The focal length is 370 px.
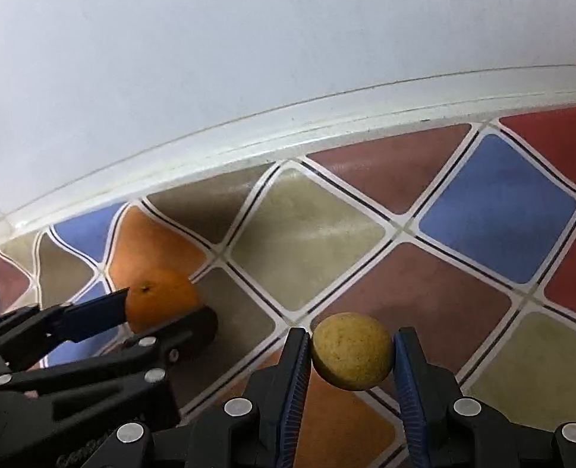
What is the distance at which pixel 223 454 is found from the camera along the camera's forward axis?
0.210ft

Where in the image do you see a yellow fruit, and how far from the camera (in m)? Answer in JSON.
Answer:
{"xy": [352, 351], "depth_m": 0.106}

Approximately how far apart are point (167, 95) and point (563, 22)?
0.246 metres

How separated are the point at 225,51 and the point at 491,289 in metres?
0.187

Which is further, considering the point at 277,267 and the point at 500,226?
the point at 277,267

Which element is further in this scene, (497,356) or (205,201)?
(205,201)

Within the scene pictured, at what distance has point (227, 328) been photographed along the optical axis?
7.19 inches

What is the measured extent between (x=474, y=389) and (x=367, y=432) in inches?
1.75

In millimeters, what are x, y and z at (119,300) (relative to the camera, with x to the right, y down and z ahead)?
(-95, 35, 186)

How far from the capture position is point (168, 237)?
0.228 m

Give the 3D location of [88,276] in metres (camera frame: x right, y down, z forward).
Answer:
(-0.160, 0.032, 0.260)

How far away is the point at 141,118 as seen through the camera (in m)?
0.221

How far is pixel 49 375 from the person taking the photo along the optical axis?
0.338 ft

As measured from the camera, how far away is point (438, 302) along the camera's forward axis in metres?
0.152

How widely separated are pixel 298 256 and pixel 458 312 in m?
0.090

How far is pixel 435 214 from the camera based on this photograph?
18.1 cm

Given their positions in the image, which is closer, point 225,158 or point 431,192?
point 431,192

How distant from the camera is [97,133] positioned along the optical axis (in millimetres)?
231
